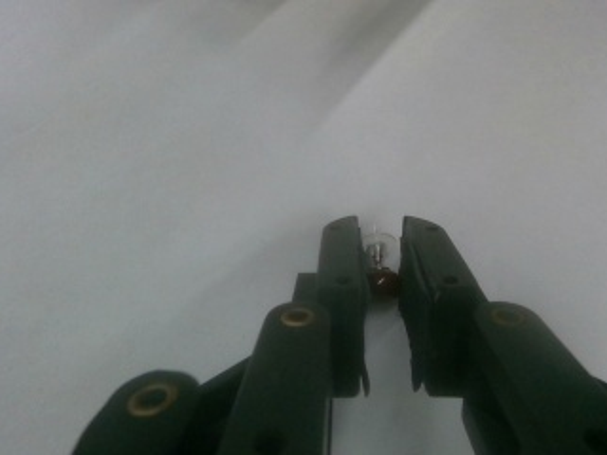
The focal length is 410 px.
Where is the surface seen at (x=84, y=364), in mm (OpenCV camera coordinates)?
(-50, 31, 98)

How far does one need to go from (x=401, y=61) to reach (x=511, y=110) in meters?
0.041

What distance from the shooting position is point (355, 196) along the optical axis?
0.117 meters

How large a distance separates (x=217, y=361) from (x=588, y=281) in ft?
0.351

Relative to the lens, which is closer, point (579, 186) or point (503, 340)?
point (503, 340)

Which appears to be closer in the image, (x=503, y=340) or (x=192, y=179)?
(x=503, y=340)

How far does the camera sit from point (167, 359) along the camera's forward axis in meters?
0.099

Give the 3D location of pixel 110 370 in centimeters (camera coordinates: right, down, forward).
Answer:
(-4.4, 3.3, 9.8)

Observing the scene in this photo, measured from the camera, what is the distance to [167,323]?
102 millimetres

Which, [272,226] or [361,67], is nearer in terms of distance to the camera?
[272,226]

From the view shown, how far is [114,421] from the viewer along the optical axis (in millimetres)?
55

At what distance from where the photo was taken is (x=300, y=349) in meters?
0.061

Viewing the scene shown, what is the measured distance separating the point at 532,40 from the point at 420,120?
0.062 meters

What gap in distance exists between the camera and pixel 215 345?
101 mm

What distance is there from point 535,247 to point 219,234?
0.091 m

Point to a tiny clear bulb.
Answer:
(380, 249)

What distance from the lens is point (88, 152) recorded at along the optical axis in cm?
11.6

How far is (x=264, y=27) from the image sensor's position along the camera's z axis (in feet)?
0.446
